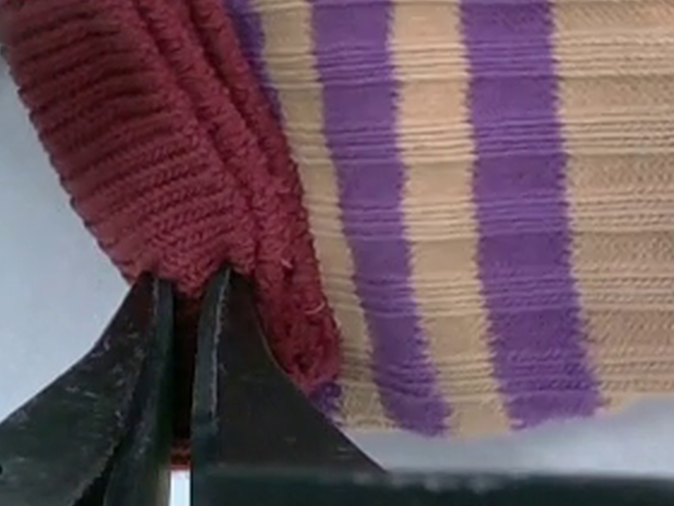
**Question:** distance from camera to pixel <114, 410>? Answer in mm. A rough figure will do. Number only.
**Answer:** 89

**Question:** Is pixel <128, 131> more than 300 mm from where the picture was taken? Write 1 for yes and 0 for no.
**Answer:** 0

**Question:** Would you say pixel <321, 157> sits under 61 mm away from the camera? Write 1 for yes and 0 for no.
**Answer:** 0

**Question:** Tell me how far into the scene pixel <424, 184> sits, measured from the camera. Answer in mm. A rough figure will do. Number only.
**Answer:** 136

